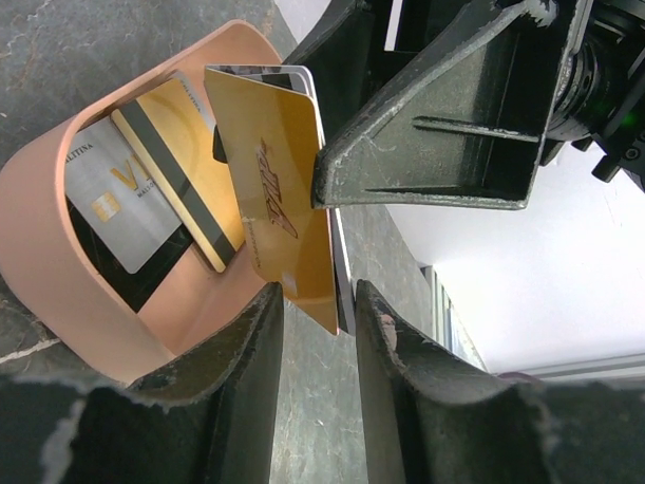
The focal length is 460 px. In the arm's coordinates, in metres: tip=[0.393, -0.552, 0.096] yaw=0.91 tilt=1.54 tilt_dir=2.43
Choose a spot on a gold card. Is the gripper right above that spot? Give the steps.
Gold card: pixel (267, 116)
Going straight down, the gripper lands at: (316, 288)
Error right in the picture: about -0.046 m
Error up in the picture: about 0.030 m
Picture right, in the arm's axes = (cos(yaw), sin(yaw)) = (cos(0.91), sin(0.91)) = (0.614, 0.790)
Picture up, in the arm's axes = (-sin(yaw), cos(yaw)) = (-0.790, 0.614)
Move = error right * picture right + error up * picture up = -0.046 * (0.614, 0.790) + 0.030 * (-0.790, 0.614) = (-0.052, -0.018) m
Goal = tip + move = (0.393, -0.552) + (-0.052, -0.018) = (0.341, -0.570) m
Distance to move = sqrt((-0.052)^2 + (-0.018)^2) = 0.055 m
Lined up (within 0.02 m)? 0.055 >= 0.02, so no
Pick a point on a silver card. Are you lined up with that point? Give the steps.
Silver card: pixel (118, 199)
Going straight down, the gripper lands at: (316, 288)
Error right in the picture: about -0.037 m
Error up in the picture: about 0.044 m
Picture right, in the arm's axes = (cos(yaw), sin(yaw)) = (cos(0.91), sin(0.91)) = (0.614, 0.790)
Picture up, in the arm's axes = (-sin(yaw), cos(yaw)) = (-0.790, 0.614)
Move = error right * picture right + error up * picture up = -0.037 * (0.614, 0.790) + 0.044 * (-0.790, 0.614) = (-0.057, -0.002) m
Goal = tip + move = (0.393, -0.552) + (-0.057, -0.002) = (0.336, -0.554) m
Distance to move = sqrt((-0.057)^2 + (-0.002)^2) = 0.057 m
Lined up (within 0.02 m)? 0.057 >= 0.02, so no
